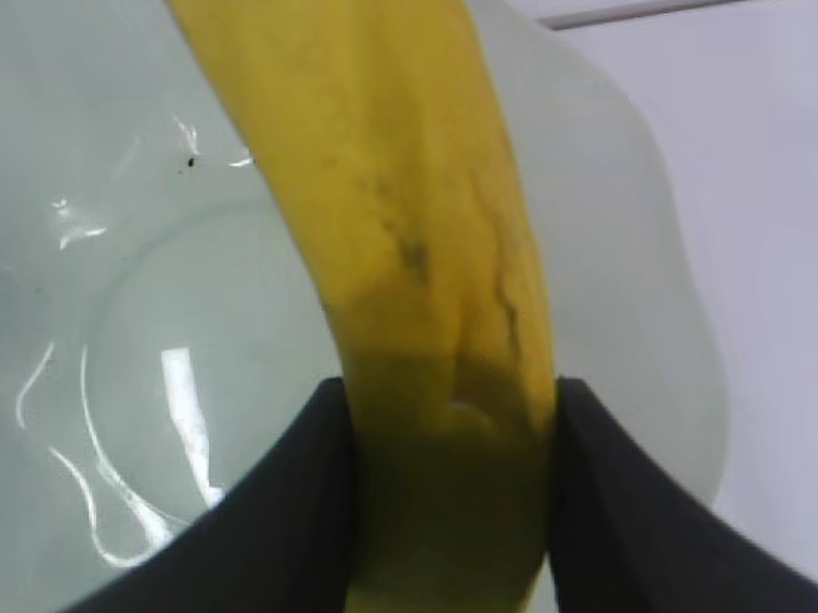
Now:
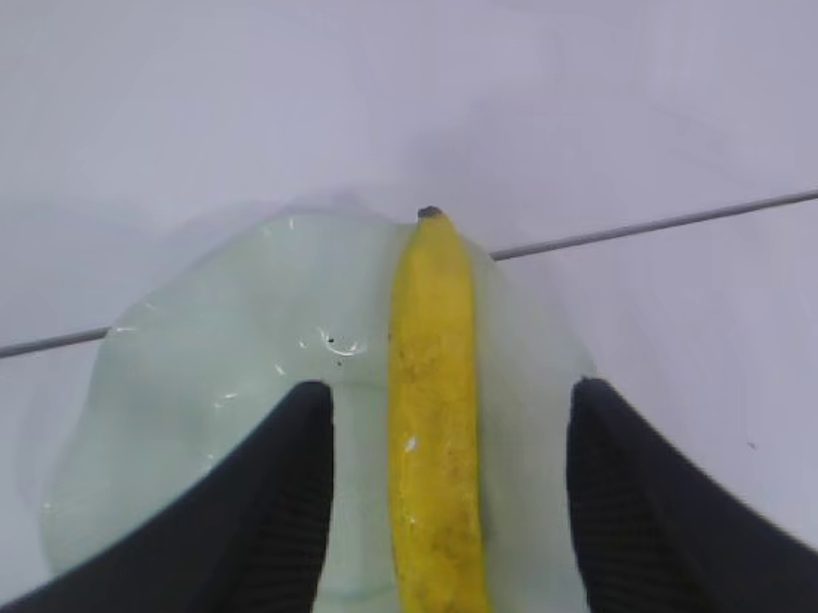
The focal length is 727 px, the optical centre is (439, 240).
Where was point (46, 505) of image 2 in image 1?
out of view
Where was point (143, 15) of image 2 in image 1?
out of view
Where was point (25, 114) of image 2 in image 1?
out of view
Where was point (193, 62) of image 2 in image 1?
out of view
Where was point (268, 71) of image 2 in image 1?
out of view
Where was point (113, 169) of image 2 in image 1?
out of view
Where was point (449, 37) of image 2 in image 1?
out of view
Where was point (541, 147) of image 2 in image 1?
out of view
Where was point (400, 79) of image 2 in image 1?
out of view
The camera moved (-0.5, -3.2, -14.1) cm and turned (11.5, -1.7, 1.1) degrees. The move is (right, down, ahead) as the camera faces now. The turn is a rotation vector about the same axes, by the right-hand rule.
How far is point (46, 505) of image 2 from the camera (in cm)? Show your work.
In image 1: out of view, so can't triangulate
Depth by eye ~ 26.9 cm
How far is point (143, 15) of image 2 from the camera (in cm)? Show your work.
In image 1: out of view, so can't triangulate
Depth by eye ~ 40.1 cm
